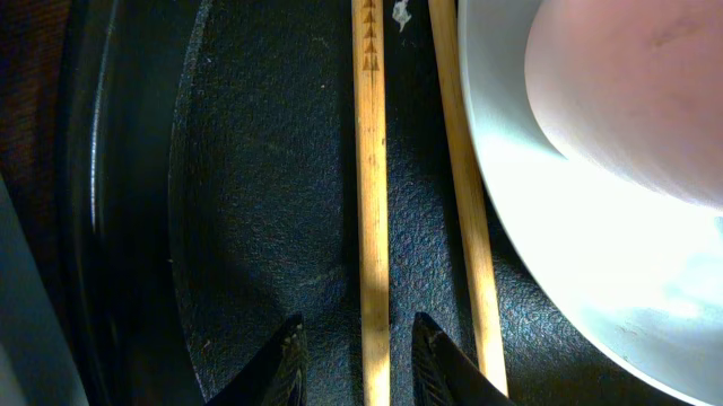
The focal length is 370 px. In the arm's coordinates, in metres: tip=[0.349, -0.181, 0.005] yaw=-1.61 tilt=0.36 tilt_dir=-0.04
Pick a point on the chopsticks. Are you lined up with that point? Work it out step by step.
Chopsticks: at (369, 169)
Where the gripper would land: (359, 321)
Error right in the picture ~ 0.002 m
Error up in the picture ~ 0.042 m
Picture right, in the arm's axes = (cos(yaw), sin(yaw)) = (cos(-1.61), sin(-1.61)) = (-0.039, -0.999)
Picture up, in the arm's axes = (-sin(yaw), cos(yaw)) = (0.999, -0.039)
Move = error right * picture right + error up * picture up = 0.002 * (-0.039, -0.999) + 0.042 * (0.999, -0.039) = (0.042, -0.004) m
New position = tip + move = (0.349, -0.181) + (0.042, -0.004) = (0.391, -0.185) m
Length of the move = sqrt(0.042**2 + (-0.004)**2) = 0.042 m
Lined up (within 0.02 m)? 0.042 >= 0.02, so no
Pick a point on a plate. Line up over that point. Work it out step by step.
Plate: at (588, 271)
Where the gripper would land: (359, 321)
Error right in the picture ~ 0.062 m
Error up in the picture ~ 0.015 m
Picture right, in the arm's axes = (cos(yaw), sin(yaw)) = (cos(-1.61), sin(-1.61)) = (-0.039, -0.999)
Picture up, in the arm's axes = (-sin(yaw), cos(yaw)) = (0.999, -0.039)
Move = error right * picture right + error up * picture up = 0.062 * (-0.039, -0.999) + 0.015 * (0.999, -0.039) = (0.013, -0.063) m
New position = tip + move = (0.349, -0.181) + (0.013, -0.063) = (0.362, -0.244) m
Length of the move = sqrt(0.013**2 + (-0.063)**2) = 0.064 m
Lined up to begin with (within 0.02 m)? 0.064 >= 0.02, so no
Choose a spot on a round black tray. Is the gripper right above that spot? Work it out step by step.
Round black tray: at (247, 226)
Where the gripper would land: (359, 321)
Error right in the picture ~ -0.031 m
Error up in the picture ~ 0.026 m
Picture right, in the arm's axes = (cos(yaw), sin(yaw)) = (cos(-1.61), sin(-1.61)) = (-0.039, -0.999)
Picture up, in the arm's axes = (-sin(yaw), cos(yaw)) = (0.999, -0.039)
Move = error right * picture right + error up * picture up = -0.031 * (-0.039, -0.999) + 0.026 * (0.999, -0.039) = (0.027, 0.030) m
New position = tip + move = (0.349, -0.181) + (0.027, 0.030) = (0.376, -0.151) m
Length of the move = sqrt(0.027**2 + 0.030**2) = 0.040 m
Lined up (within 0.02 m)? 0.040 >= 0.02, so no
